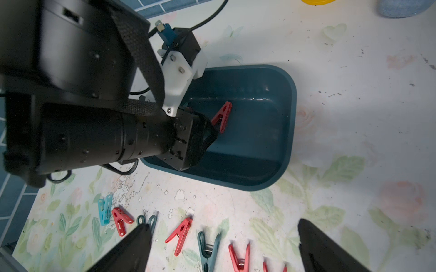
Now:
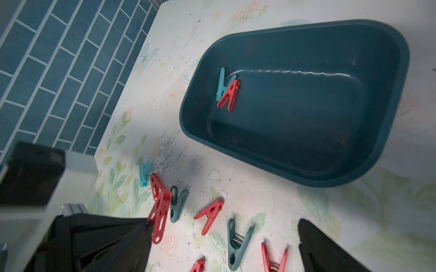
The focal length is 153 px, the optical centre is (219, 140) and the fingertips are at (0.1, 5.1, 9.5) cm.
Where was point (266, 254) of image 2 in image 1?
[234, 254]
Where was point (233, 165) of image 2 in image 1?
[196, 182]
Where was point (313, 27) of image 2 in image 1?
[238, 68]
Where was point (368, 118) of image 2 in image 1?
[286, 129]
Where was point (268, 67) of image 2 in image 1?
[212, 95]
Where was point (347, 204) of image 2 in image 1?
[284, 195]
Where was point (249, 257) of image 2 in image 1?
[221, 261]
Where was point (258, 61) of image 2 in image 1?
[204, 90]
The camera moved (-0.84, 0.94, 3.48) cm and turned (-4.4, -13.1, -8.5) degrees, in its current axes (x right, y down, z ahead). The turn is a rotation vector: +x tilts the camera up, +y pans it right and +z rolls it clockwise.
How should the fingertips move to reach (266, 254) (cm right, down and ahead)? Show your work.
In image 1: (234, 254)
Lens distortion: small
Corrected for the turn = (234, 254) rotated by (4.4, 13.1, 8.5) degrees = (253, 244)
Shift in x = 253 - 266 = -13 px
Pixels from centre = 253 - 219 = 34 px
Depth = (focal length × move right - pixels from centre × move ahead) / shift = (153 × (-0.84) - 34 × 3.48) / (-13) = (-128.52 - 118.32) / (-13) = -246.84 / (-13) = 19.0 cm
Right of the camera ≈ 5.8 cm
Down from the camera ≈ 13.2 cm
Offset = (right, down, depth) - fingertips = (5.8, 13.2, 19.0) - (0.1, 5.1, 9.5) = (5.7, 8.1, 9.5) cm
Would closing now pinch that exact spot? no
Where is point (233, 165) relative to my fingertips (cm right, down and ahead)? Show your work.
In image 1: (196, 182)
Lens distortion: small
Corrected for the turn = (196, 182) rotated by (4.4, 13.1, 8.5) degrees = (226, 168)
Shift in x = 226 - 233 = -7 px, too small to triangulate
Depth by eye ≈ 25.2 cm
Right of the camera ≈ 2.2 cm
Down from the camera ≈ 3.9 cm
Offset = (right, down, depth) - fingertips = (2.2, 3.9, 25.2) - (0.1, 5.1, 9.5) = (2.1, -1.2, 15.7) cm
Would closing now pinch that exact spot? no
